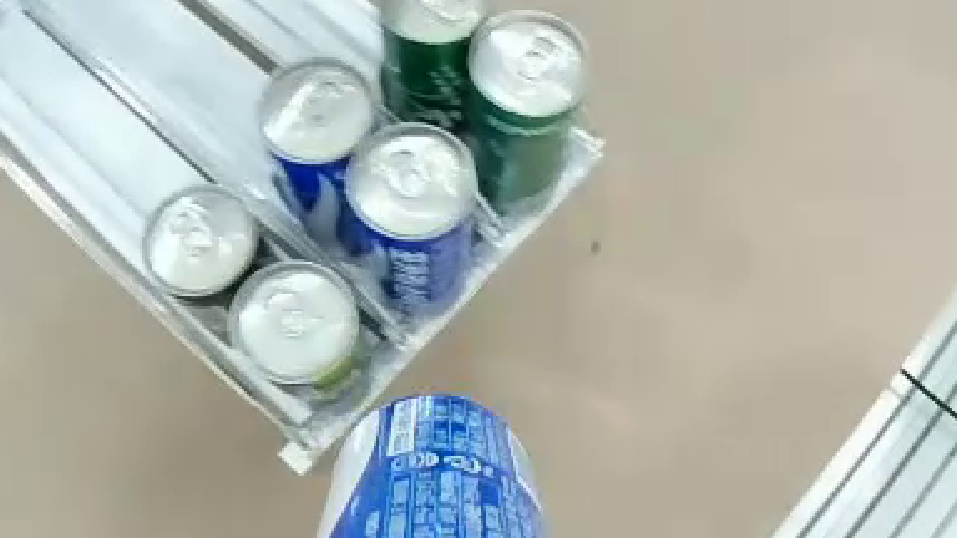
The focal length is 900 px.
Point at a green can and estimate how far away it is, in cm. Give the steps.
Pixel: (527, 53)
Edge pixels: (470, 109), (575, 112)
Apparent size = √((575 - 470)² + (112 - 109)²) = 105 px
True size ≈ 4.6 cm
Depth = focal length · true size / apparent size = 900 · 4.6 / 105 = 39.4 cm
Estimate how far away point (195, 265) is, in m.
0.371
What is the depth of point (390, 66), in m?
0.407
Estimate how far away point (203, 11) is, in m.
0.518
